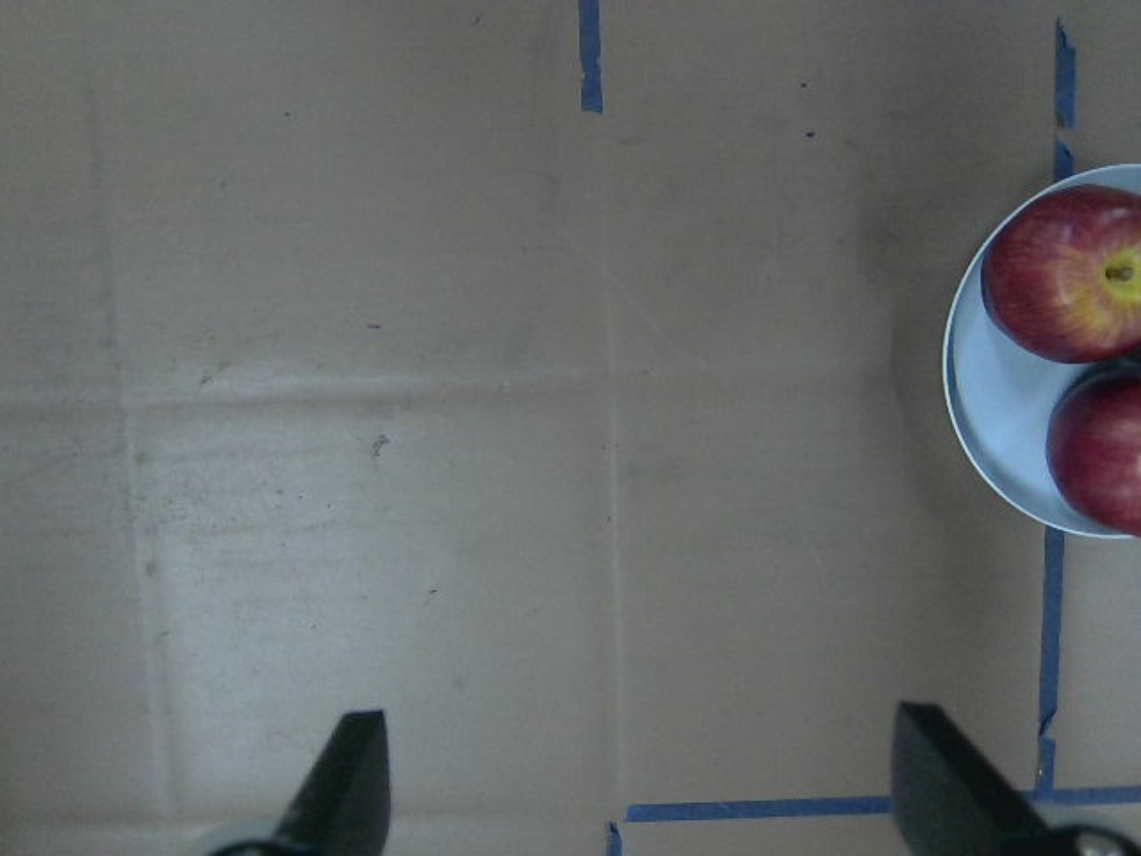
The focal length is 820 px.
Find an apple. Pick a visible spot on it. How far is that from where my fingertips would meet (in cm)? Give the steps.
Where the fingertips would meet: at (637, 732), depth ≈ 16.0 cm
Apple: at (1063, 263), depth ≈ 35.3 cm
Forward = object depth - fingertip depth = 35.3 - 16.0 = 19.3 cm
Right of the fingertips ≈ 19.6 cm
Down from the fingertips ≈ -12.9 cm
Total distance = √(forward² + right² + down²) = √(19.3² + 19.6² + (-12.9)²) = 30.4 cm
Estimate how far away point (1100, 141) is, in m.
0.413
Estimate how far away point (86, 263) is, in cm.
41.8
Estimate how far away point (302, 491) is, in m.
0.431
